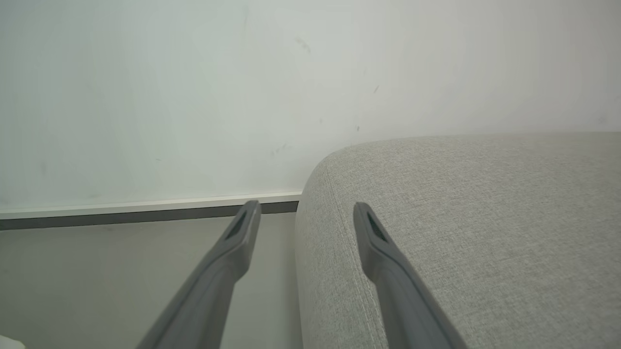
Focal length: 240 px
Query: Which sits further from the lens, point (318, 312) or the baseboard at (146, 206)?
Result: the baseboard at (146, 206)
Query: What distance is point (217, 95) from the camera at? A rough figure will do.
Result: 49 cm
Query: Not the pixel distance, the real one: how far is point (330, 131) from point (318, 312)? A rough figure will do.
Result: 44 cm
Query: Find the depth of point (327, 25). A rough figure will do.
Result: 43 cm
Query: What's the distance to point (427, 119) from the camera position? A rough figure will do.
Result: 57 cm
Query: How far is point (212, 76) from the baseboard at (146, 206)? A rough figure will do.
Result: 39 cm
